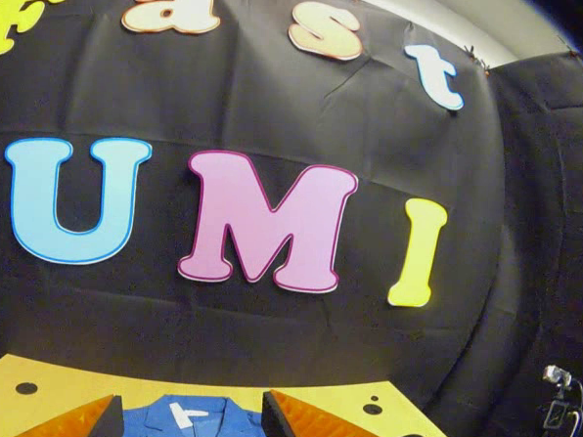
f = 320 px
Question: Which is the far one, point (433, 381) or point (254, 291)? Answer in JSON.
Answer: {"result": "point (433, 381)"}

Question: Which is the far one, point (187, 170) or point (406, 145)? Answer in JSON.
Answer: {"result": "point (406, 145)"}

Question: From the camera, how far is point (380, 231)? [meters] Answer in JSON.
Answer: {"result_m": 0.733}

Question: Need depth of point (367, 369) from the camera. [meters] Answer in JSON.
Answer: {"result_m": 0.770}

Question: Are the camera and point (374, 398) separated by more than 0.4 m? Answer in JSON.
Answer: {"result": true}

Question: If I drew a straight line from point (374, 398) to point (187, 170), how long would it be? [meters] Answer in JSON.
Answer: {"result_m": 0.824}

